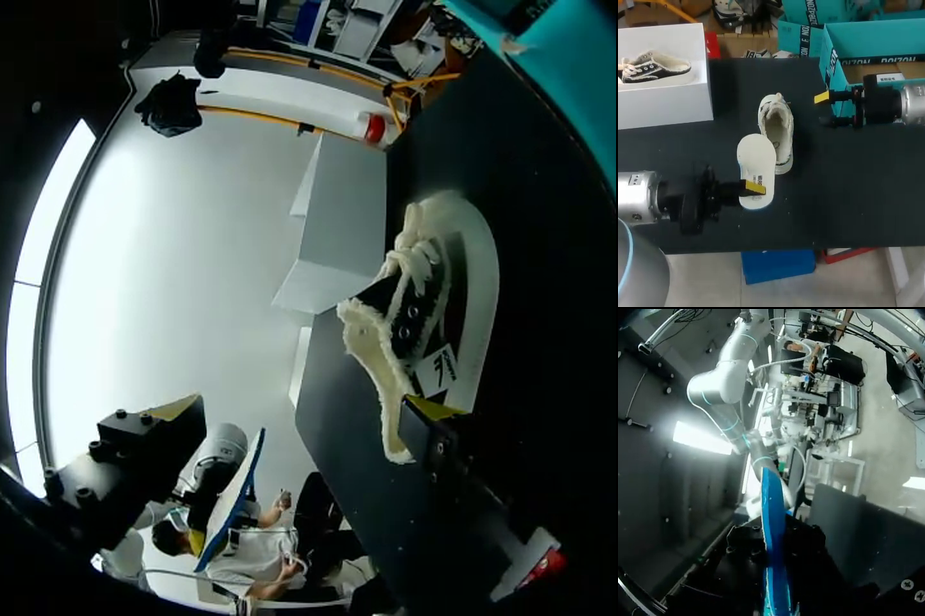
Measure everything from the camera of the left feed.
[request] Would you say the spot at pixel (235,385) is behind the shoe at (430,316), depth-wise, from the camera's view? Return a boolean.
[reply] true
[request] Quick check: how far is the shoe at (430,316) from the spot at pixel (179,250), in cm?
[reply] roughly 163.2 cm
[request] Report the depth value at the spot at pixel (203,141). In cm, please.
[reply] roughly 158.0 cm
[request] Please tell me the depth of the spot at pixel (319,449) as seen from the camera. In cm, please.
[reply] roughly 53.0 cm
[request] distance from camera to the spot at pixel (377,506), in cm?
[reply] roughly 26.9 cm
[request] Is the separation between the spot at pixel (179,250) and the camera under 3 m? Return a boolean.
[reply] true
